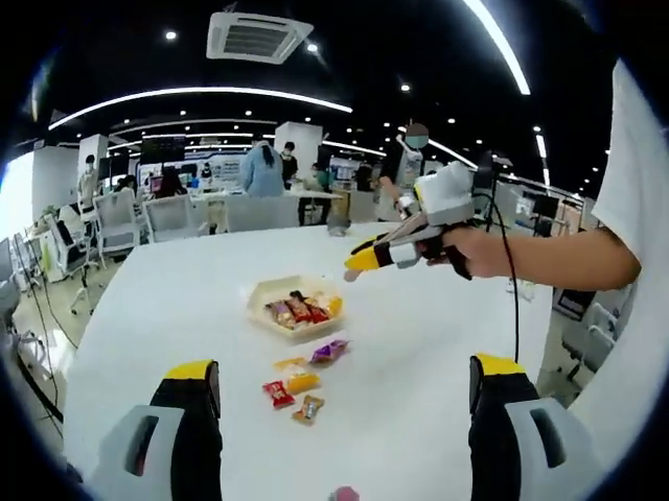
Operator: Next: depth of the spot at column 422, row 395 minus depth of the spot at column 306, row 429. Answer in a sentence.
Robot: The range offset of the spot at column 422, row 395 beyond the spot at column 306, row 429 is 60 mm.
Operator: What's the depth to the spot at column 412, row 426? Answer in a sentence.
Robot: From the lens, the spot at column 412, row 426 is about 222 mm away.
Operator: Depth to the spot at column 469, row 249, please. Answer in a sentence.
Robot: The camera depth at the spot at column 469, row 249 is 247 mm.
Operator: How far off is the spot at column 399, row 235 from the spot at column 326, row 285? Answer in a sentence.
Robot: The actual distance between the spot at column 326, row 285 and the spot at column 399, row 235 is close to 282 mm.
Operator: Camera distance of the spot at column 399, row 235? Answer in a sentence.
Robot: In camera coordinates, the spot at column 399, row 235 has a depth of 287 mm.
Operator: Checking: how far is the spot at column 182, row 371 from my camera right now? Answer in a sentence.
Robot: In camera coordinates, the spot at column 182, row 371 has a depth of 75 mm.
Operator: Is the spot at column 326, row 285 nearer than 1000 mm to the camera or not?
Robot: Yes
